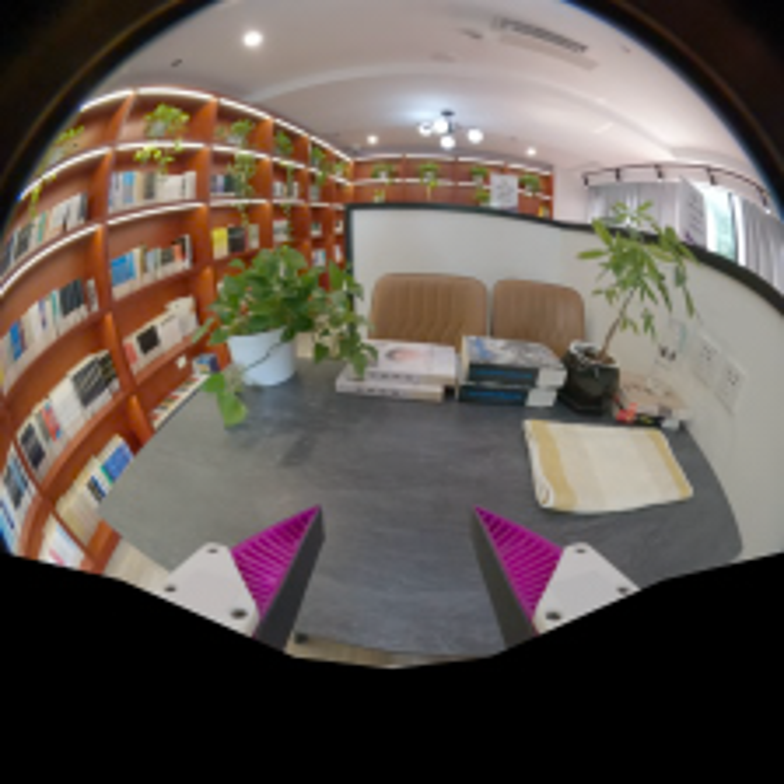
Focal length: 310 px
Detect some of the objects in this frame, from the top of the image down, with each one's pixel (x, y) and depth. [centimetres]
- hanging green plant: [285, 145], 197.1 cm
- hanging green plant: [243, 166], 158.5 cm
- hanging green plant: [428, 173], 369.7 cm
- hanging green plant: [530, 183], 346.9 cm
- potted plant in white pot: [271, 299], 50.4 cm
- brown leather chair: [407, 306], 104.6 cm
- brown leather chair: [523, 309], 103.6 cm
- book: [505, 362], 54.6 cm
- book: [397, 362], 62.1 cm
- book: [348, 383], 60.3 cm
- book: [467, 393], 57.1 cm
- folded striped cloth: [575, 467], 40.0 cm

